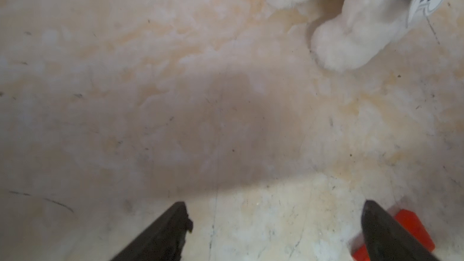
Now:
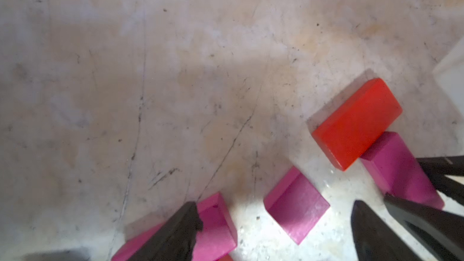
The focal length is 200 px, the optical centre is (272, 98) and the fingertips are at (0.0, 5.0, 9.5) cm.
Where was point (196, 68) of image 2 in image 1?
[255, 198]
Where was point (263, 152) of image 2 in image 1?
out of view
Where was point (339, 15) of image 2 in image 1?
[368, 146]
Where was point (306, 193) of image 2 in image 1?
out of view
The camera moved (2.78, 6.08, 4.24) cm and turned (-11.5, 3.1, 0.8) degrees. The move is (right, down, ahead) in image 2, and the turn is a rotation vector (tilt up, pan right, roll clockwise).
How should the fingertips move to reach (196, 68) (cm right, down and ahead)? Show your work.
In image 1: (255, 198)
Lens distortion: small, but non-square pixels can throw off triangulation
Depth by eye ≈ 13.1 cm
Right of the camera ≈ -4.9 cm
Down from the camera ≈ -1.8 cm
From the fingertips = (right, down, depth) - fingertips = (-4.9, -1.8, 13.1) - (0.0, 5.0, 9.5) = (-4.9, -6.8, 3.6) cm
Between the fingers? no
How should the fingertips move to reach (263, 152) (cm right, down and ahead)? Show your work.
In image 1: out of view, so can't triangulate
Depth by eye ≈ 13.5 cm
Right of the camera ≈ -0.6 cm
Down from the camera ≈ 3.4 cm
From the fingertips = (right, down, depth) - fingertips = (-0.6, 3.4, 13.5) - (0.0, 5.0, 9.5) = (-0.6, -1.6, 4.0) cm
Between the fingers? no
